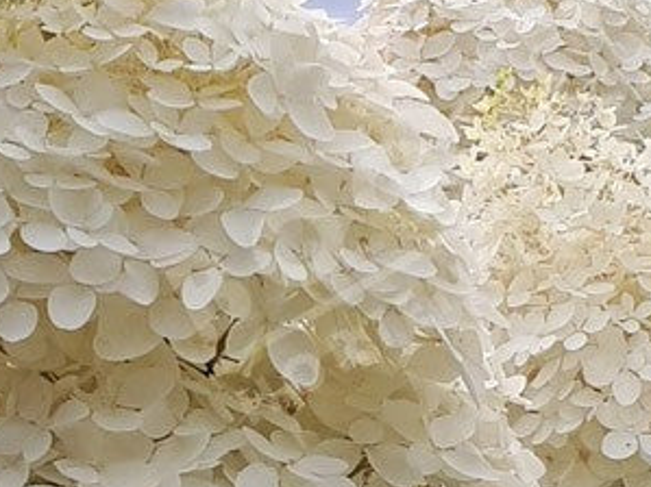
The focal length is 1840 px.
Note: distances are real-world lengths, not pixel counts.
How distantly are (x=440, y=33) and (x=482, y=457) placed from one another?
23.0 inches

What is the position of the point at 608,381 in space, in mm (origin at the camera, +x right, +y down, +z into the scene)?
(131, 64, 851)

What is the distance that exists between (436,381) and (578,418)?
215 millimetres

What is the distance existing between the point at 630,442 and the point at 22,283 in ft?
1.14

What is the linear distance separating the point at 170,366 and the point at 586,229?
12.9 inches

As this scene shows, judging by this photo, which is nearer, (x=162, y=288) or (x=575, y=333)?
(x=162, y=288)

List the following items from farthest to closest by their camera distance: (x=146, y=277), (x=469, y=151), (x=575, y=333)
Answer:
(x=469, y=151) > (x=575, y=333) > (x=146, y=277)

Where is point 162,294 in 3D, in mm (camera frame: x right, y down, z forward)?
(-53, 17, 605)

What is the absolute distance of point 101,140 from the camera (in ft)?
1.95

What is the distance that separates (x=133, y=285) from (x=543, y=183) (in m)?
0.37

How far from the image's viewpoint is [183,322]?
1.98 ft

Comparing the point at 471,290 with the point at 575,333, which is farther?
the point at 575,333

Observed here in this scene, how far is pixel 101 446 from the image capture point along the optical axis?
0.60 metres

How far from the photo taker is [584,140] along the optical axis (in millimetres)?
929

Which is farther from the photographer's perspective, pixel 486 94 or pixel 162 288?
pixel 486 94

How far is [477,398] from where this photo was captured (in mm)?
651

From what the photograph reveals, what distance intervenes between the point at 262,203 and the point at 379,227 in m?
0.05

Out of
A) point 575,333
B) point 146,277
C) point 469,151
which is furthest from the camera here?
point 469,151

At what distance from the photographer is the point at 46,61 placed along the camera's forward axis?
0.61 meters

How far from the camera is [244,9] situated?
63 cm

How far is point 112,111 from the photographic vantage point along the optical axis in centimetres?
60

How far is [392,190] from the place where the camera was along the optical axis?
0.63 metres

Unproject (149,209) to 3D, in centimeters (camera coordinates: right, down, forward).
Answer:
(-6, -1, 60)
